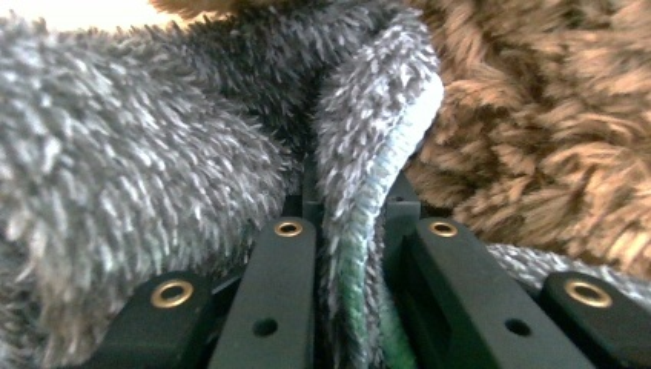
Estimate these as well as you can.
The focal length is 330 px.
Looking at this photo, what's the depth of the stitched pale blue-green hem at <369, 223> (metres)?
Close to 0.075 metres.

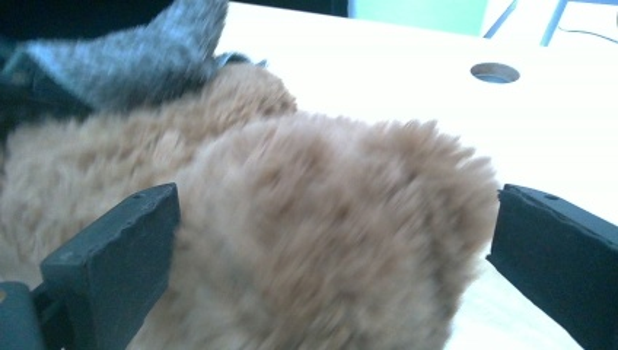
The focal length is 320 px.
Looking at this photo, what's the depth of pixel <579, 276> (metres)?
Close to 0.068 metres.

